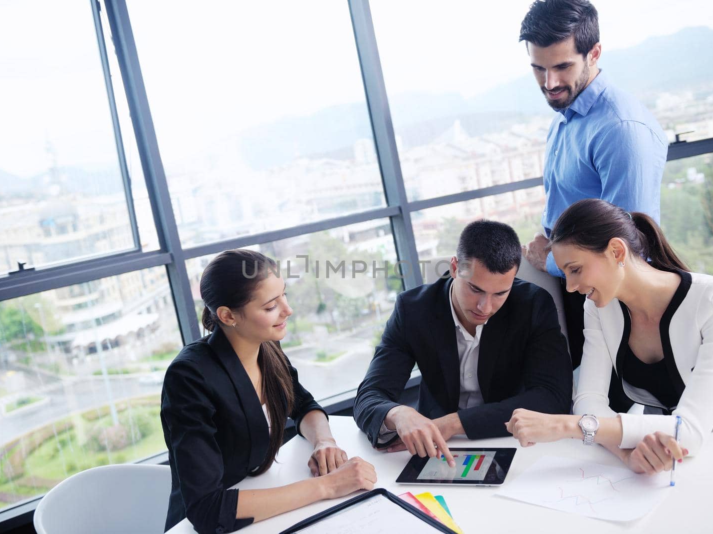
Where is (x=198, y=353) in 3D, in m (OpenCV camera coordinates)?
(-0.44, 0.24, 1.71)

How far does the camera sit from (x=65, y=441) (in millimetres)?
2780

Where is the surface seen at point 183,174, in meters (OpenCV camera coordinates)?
(-0.87, -0.47, 3.08)

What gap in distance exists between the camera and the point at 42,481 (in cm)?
271

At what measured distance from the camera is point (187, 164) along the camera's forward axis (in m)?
3.09

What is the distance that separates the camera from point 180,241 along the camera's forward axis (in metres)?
2.98

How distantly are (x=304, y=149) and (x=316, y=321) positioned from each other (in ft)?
3.12

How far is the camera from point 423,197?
11.7 ft

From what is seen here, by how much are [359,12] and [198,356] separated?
7.76 ft

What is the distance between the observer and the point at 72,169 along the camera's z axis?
282cm

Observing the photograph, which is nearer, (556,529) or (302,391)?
(556,529)

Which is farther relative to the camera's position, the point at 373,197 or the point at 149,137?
the point at 373,197

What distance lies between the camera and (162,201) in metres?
2.92

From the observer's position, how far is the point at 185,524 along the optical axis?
1485 mm

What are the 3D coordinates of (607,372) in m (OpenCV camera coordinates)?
(0.72, 0.30, 1.75)

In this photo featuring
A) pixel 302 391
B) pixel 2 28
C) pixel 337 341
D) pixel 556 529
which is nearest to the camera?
pixel 556 529

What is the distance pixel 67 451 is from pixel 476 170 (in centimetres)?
261

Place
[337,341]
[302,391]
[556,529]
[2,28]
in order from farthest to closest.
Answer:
[337,341] → [2,28] → [302,391] → [556,529]

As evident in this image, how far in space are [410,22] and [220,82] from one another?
1139 mm

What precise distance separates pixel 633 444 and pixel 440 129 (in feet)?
8.19

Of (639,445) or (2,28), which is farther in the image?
(2,28)

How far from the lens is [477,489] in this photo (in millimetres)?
1388

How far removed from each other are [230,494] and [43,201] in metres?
1.93
